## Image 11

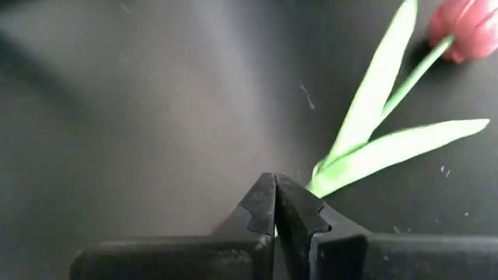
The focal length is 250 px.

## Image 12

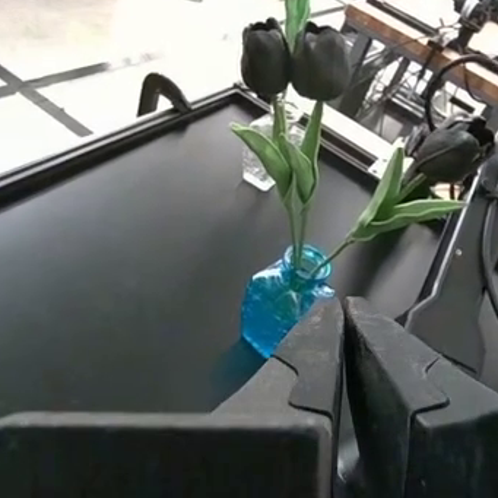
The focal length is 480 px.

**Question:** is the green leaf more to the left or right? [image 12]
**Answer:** Right

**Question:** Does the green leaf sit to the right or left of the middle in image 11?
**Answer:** Right

